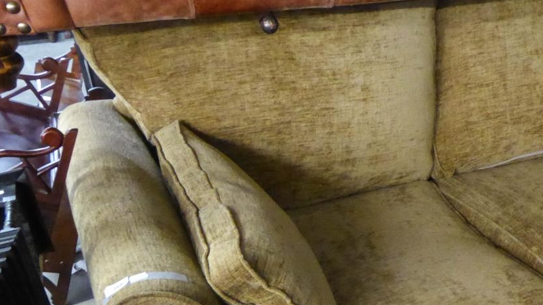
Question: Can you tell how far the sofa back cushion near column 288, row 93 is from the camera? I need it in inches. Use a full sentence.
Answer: The sofa back cushion near column 288, row 93 has a depth from the camera of 74.9 in.

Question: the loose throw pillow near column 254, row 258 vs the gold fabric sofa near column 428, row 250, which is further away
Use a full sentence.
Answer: Of the loose throw pillow near column 254, row 258 and the gold fabric sofa near column 428, row 250, the camera is farther from the gold fabric sofa.

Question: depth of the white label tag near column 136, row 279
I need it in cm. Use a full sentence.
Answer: The depth of the white label tag near column 136, row 279 is 134.4 cm.

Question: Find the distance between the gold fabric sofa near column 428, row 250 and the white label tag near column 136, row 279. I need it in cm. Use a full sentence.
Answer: The real-world distance between the gold fabric sofa near column 428, row 250 and the white label tag near column 136, row 279 is approximately 68.2 cm.

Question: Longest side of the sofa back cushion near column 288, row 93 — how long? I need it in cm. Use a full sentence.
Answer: In the real world, the longest dimension of the sofa back cushion near column 288, row 93 is about 71.3 cm.

